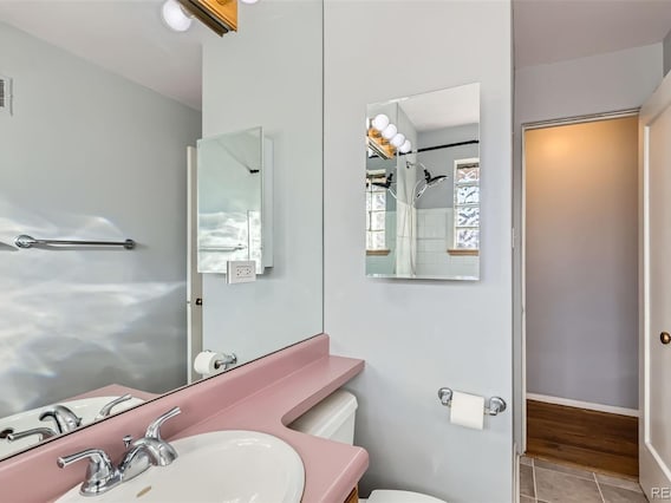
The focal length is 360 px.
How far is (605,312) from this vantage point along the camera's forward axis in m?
2.94

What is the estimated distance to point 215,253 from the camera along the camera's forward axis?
47.9 inches

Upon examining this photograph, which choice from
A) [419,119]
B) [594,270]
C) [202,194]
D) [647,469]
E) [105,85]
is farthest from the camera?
[594,270]

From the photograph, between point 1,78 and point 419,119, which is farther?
point 419,119

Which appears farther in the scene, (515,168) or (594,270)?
(594,270)

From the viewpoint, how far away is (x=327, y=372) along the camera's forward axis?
1448 mm

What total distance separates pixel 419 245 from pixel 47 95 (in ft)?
3.93

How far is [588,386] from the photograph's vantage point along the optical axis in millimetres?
2969

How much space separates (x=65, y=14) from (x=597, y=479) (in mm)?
3095

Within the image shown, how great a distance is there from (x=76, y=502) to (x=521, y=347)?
7.85ft

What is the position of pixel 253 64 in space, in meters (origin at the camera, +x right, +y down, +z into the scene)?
(-0.33, -0.75, 1.47)

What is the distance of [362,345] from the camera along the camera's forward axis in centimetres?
160

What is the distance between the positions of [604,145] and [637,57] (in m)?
1.04

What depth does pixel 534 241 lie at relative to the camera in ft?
10.7

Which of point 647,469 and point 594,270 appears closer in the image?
point 647,469

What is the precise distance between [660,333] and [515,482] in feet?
3.46

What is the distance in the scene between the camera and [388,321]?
5.04 ft

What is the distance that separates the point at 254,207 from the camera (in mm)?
1500

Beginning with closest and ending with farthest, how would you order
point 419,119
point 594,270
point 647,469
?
point 419,119 < point 647,469 < point 594,270

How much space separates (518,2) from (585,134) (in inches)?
70.5

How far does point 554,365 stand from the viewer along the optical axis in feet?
10.2

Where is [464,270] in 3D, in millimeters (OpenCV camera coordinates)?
(490, 74, 1351)

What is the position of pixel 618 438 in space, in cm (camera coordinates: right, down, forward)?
(202, 133, 250)
